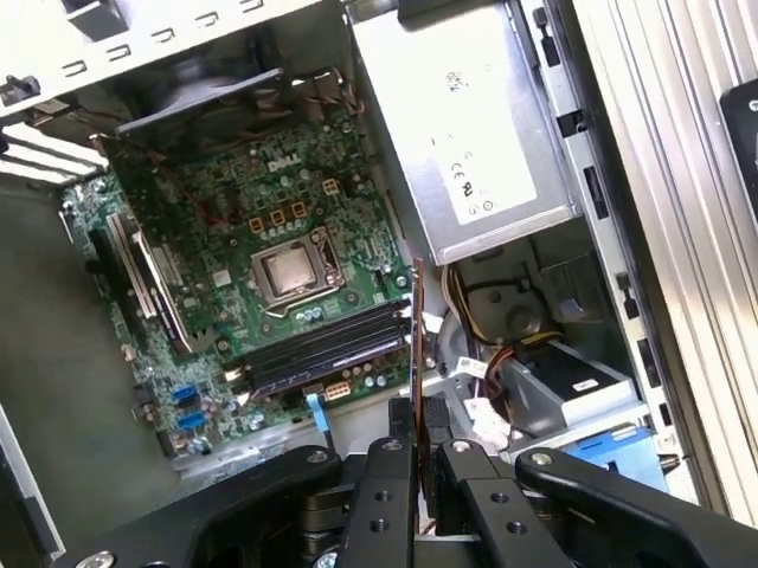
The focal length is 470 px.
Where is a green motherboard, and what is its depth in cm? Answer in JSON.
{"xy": [269, 243], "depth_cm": 38.2}
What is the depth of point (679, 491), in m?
0.247
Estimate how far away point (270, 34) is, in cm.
23.6
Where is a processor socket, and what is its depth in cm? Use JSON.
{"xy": [299, 271], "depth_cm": 38.0}
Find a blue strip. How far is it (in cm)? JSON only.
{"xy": [314, 402], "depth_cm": 37.2}
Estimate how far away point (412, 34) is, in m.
0.233
